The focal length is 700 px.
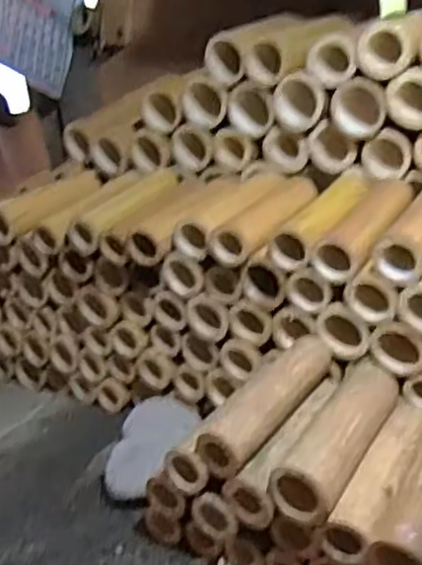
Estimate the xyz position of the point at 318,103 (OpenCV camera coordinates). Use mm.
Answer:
(129, -215, 831)

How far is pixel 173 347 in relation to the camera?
2.895 feet

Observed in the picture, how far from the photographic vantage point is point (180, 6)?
1.225 meters

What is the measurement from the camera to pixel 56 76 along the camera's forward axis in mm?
1200

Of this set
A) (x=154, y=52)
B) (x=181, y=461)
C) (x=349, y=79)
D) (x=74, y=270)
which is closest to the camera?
(x=181, y=461)

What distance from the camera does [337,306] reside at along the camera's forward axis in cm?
72.6

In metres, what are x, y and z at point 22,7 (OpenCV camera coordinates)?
(-0.307, -0.446, 1.106)

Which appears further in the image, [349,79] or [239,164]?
[239,164]

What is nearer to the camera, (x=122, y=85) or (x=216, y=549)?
(x=216, y=549)

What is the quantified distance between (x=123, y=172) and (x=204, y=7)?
15.35 inches

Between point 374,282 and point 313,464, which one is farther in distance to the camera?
point 374,282

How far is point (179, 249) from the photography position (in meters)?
0.802

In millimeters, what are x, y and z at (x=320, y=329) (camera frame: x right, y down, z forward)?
(115, 48, 746)

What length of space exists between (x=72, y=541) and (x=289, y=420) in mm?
270

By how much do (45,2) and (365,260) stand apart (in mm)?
778

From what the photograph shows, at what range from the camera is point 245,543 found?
682 mm

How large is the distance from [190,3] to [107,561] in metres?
0.917

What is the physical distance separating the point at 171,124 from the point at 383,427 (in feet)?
1.610

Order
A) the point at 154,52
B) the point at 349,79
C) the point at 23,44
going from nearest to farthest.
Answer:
the point at 349,79 < the point at 23,44 < the point at 154,52

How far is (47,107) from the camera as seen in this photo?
127.1 cm

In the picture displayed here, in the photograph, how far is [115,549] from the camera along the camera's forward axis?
2.423 feet

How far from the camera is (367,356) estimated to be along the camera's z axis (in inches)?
28.80

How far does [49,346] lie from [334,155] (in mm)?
478
